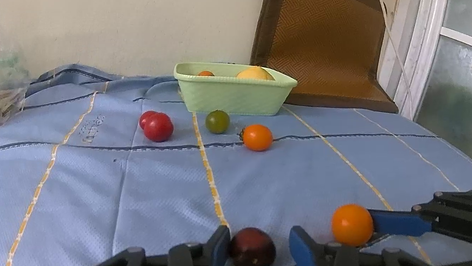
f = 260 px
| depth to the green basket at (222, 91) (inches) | 13 |
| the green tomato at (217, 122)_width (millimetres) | 27 |
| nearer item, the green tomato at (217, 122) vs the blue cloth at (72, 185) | blue cloth |
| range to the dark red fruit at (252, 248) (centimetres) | 14 |
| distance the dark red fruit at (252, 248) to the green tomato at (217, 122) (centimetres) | 18 |
